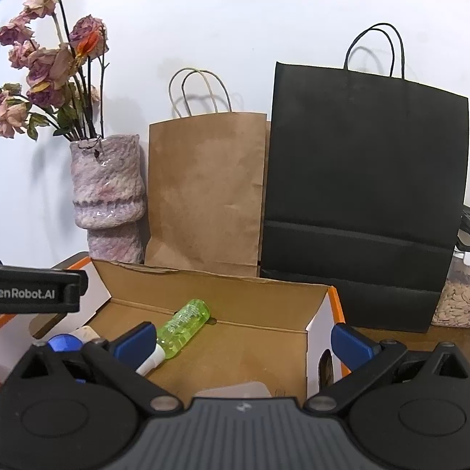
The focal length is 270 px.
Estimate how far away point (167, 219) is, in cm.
41.4
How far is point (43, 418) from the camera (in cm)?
3.9
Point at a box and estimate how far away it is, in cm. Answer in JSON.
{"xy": [269, 335], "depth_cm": 31.5}
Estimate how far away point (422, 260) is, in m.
0.283
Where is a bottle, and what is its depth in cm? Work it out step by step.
Pixel: (192, 315)
Edges: (172, 317), (191, 337)
Size in pixels = sqrt((191 - 172)^2 + (337 - 317)^2) = 28 px
Real size: about 3.1 cm
Distance from the camera = focal length * real size / size in pixels = 270 * 3.1 / 28 = 29.9 cm
